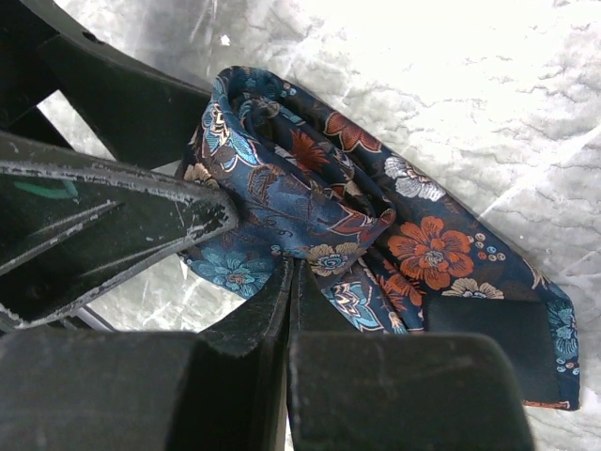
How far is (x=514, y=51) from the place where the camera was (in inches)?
4.81

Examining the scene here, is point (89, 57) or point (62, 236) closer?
point (62, 236)

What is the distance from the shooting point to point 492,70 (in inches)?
4.99

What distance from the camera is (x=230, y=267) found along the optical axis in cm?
14.2

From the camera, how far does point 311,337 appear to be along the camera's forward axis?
34 millimetres

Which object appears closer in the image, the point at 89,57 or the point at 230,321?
the point at 230,321

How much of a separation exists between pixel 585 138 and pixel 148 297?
0.279 meters

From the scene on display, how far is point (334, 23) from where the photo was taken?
0.487ft

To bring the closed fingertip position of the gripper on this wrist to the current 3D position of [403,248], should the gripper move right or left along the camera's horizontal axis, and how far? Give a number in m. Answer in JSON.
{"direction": "right", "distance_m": 0.045}

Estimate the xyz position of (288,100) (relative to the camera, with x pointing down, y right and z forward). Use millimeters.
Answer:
(-53, -8, 158)

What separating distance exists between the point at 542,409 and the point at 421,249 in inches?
3.43

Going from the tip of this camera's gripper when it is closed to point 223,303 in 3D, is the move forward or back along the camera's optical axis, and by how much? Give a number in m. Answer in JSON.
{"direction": "forward", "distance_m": 0.089}

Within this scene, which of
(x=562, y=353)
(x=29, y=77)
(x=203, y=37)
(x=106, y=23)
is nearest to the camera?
(x=562, y=353)

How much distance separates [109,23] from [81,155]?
0.148 metres

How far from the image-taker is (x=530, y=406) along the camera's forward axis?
0.516 feet

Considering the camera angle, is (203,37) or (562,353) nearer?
(562,353)

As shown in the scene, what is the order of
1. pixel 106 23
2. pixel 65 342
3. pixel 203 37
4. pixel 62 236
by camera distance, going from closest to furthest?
pixel 65 342 < pixel 62 236 < pixel 203 37 < pixel 106 23

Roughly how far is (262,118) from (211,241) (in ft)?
0.162

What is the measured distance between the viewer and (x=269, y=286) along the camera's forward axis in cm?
11.3

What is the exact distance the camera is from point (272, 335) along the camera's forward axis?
0.247 feet

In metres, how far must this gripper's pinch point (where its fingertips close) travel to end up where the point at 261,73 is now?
0.082

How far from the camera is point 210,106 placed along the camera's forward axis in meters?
0.128

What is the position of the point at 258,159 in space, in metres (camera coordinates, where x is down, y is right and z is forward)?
(-0.020, -0.016, 0.117)

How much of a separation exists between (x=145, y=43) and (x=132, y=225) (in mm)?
133

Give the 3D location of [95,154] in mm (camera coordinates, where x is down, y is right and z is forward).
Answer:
(-48, -149, 257)

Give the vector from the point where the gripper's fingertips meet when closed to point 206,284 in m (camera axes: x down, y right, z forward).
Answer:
(0.021, -0.061, 0.091)
